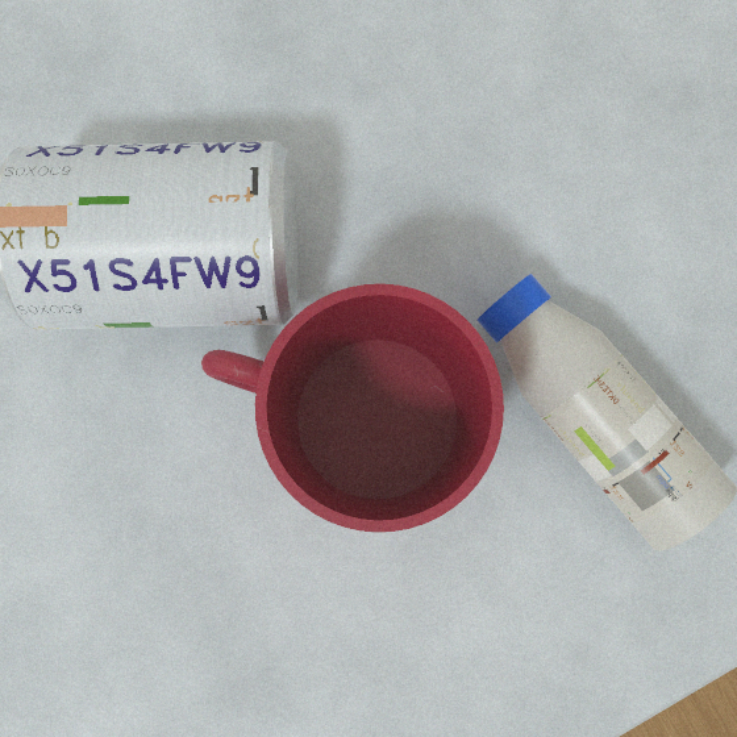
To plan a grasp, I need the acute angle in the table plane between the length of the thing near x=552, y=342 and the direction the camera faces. 39°
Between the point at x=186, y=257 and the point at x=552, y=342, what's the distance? 5.8 inches
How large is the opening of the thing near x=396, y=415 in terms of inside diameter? 3.0 inches
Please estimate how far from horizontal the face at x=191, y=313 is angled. 71°
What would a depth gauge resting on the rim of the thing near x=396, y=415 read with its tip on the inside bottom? 3.4 inches
